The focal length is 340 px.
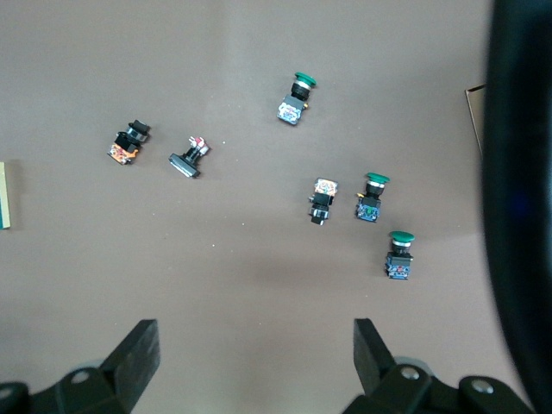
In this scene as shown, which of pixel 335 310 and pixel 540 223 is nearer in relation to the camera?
pixel 540 223

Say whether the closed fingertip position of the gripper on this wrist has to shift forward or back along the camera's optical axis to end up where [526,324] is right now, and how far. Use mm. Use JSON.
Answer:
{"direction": "forward", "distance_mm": 86}

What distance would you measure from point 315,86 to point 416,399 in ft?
1.732

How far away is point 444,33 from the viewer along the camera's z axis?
1.744 ft

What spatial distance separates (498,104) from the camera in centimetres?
25.6

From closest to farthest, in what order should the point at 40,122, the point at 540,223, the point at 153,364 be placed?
the point at 153,364 < the point at 540,223 < the point at 40,122

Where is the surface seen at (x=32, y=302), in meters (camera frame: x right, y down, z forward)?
(-0.473, 0.181, 0.637)

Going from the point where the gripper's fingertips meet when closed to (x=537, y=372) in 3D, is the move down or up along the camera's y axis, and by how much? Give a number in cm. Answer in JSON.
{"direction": "down", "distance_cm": 6.0}

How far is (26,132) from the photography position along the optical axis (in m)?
0.589

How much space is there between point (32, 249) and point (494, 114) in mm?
744

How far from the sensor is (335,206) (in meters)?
0.580

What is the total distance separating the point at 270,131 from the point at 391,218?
0.257 meters

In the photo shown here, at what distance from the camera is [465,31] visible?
0.529m

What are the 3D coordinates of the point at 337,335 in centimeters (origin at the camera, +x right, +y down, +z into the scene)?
(11.0, 23.4, 61.4)

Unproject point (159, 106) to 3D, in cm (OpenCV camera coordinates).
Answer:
(-20.3, -17.5, 57.1)

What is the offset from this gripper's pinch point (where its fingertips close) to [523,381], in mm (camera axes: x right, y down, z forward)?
(200, 73, 91)

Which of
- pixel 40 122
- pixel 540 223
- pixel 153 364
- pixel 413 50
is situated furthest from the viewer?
pixel 40 122

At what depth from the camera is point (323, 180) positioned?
1.811 ft

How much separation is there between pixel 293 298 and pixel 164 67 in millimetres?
462

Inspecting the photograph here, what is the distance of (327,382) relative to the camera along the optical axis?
628 millimetres

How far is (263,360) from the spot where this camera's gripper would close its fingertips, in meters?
0.518

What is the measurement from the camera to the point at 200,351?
2.077 ft

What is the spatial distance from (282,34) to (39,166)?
0.488 m

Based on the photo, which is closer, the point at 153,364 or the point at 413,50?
the point at 153,364

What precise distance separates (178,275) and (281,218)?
0.219 metres

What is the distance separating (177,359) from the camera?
63.8cm
